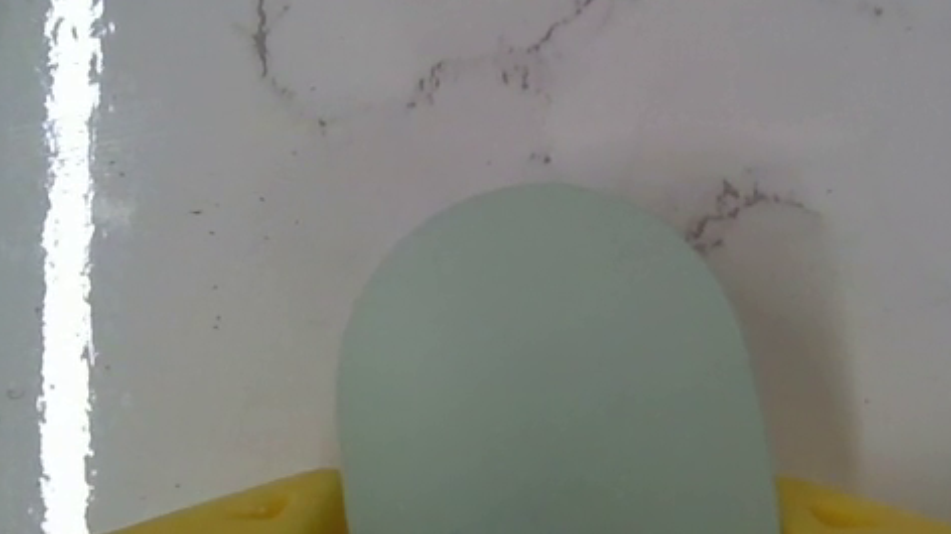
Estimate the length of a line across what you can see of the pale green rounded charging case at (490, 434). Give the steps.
Physical span: about 3.8 cm
Opposite edges: (341, 434), (762, 434)
Span in the image = 762 - 341 = 421 px
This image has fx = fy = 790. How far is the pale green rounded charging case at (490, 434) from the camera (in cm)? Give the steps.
Distance = focal length * physical span / span in the image = 790 * 3.8 / 421 = 7.1 cm
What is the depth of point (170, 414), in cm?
9.8
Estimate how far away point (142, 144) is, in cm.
9.9
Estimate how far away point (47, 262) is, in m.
0.099
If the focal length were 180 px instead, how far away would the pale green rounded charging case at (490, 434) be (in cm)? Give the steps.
Distance = focal length * physical span / span in the image = 180 * 3.8 / 421 = 1.6 cm
